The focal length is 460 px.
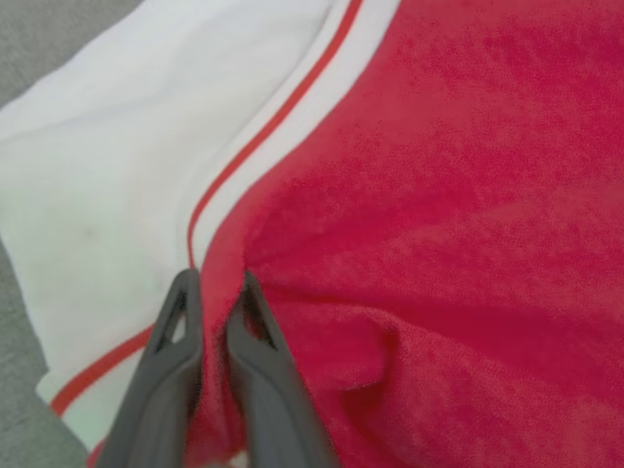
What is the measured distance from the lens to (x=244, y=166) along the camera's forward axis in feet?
0.400

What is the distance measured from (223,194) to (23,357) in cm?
6.6

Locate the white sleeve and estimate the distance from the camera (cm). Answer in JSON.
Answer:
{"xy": [131, 132], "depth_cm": 12.8}

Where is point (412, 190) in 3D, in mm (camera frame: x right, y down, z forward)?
(25, -11, 126)

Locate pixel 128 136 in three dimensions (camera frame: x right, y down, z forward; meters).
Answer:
(-0.053, -0.029, 0.127)

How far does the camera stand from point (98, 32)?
15.3 cm

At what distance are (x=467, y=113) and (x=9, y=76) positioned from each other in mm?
149

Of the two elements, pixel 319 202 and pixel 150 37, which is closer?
pixel 319 202

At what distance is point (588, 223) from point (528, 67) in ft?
0.157

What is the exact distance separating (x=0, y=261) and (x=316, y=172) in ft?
0.298

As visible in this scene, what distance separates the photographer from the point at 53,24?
0.509 ft

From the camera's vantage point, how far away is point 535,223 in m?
0.126

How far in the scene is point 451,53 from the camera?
5.64 inches

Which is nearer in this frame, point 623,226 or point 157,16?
point 623,226

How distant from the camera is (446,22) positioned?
0.475 ft

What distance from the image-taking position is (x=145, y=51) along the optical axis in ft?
0.484

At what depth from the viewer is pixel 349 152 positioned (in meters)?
0.124
